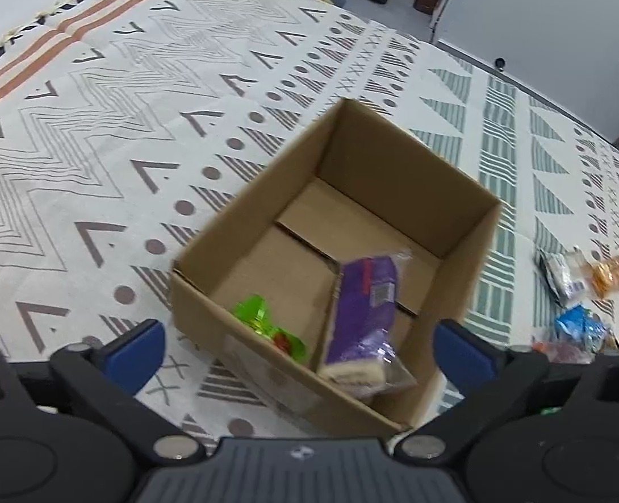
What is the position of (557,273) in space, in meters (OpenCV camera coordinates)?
(0.260, 0.027, 0.390)

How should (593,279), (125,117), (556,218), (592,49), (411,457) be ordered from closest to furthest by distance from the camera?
(411,457) → (125,117) → (593,279) → (556,218) → (592,49)

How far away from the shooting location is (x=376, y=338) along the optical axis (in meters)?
0.243

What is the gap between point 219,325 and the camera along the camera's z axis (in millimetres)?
214

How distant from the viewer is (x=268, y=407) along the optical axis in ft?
0.914

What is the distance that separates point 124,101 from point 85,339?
0.834 feet

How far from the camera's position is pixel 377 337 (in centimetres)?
24.2

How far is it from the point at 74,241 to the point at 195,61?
27.2cm

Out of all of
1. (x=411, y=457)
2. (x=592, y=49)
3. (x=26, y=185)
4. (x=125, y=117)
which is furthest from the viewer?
(x=592, y=49)

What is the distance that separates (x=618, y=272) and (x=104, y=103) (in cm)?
61.6

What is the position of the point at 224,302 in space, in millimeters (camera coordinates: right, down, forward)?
(-61, 37, 300)

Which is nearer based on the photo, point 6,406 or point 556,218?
point 6,406

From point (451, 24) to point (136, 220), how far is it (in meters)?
1.539

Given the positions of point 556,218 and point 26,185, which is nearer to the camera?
point 26,185

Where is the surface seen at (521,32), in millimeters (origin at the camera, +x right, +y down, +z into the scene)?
(807, -807, 1293)

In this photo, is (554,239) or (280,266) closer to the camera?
(280,266)

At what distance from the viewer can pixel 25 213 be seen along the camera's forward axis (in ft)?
0.973

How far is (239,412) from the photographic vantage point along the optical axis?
272mm

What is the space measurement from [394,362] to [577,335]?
0.229 meters

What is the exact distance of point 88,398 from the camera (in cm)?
7.1

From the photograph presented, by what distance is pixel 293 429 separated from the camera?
0.274m

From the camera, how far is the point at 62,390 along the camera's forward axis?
0.079m

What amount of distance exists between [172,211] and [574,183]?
1.722 ft
